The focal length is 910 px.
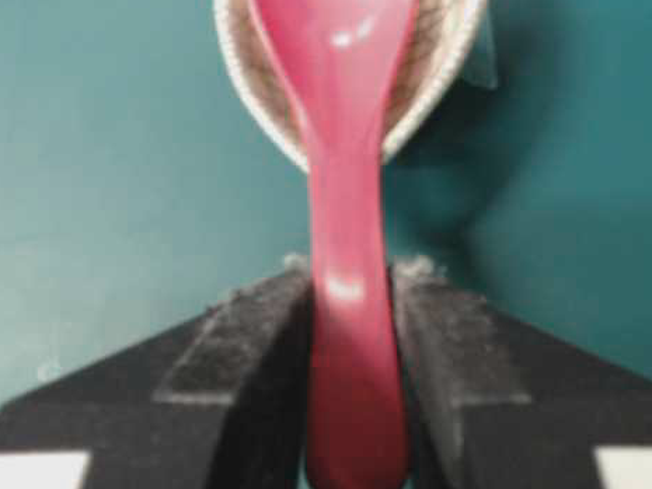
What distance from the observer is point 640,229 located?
19.5cm

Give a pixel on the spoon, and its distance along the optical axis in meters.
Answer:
[340,37], 0.169 meters

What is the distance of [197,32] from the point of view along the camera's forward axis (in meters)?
0.245

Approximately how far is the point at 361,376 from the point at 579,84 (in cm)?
10.5

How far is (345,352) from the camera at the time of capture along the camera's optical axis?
14.6 cm

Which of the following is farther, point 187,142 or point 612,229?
point 187,142

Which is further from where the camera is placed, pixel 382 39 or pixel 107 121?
pixel 107 121

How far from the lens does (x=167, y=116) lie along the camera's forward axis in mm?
236

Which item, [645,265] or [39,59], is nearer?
[645,265]

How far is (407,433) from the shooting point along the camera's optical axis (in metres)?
0.140

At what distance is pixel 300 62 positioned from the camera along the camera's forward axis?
168 millimetres

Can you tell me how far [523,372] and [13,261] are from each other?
0.550ft

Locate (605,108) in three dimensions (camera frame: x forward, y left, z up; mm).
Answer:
(208, -65, 31)

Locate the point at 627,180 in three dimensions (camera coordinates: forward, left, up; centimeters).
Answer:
(20.0, -6.7, 1.4)

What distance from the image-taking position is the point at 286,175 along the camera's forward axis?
0.724 ft

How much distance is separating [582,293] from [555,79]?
54mm

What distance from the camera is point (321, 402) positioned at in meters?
0.143

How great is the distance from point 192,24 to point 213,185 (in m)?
0.050
